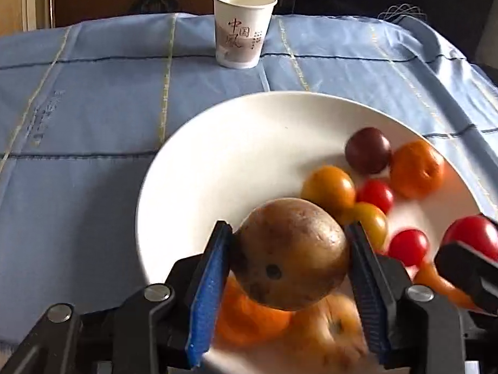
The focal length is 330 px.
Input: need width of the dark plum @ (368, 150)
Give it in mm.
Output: I'd say 38 mm.
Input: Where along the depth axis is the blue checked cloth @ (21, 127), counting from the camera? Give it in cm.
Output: The depth is 25.3 cm.
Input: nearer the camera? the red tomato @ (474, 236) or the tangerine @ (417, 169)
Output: Looks like the red tomato.
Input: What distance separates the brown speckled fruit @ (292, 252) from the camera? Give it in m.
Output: It's roughly 0.101 m from the lens.
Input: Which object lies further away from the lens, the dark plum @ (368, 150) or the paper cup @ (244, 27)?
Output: Probably the paper cup.
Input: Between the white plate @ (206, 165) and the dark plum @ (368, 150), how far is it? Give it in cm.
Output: Somewhere around 12.8 cm.
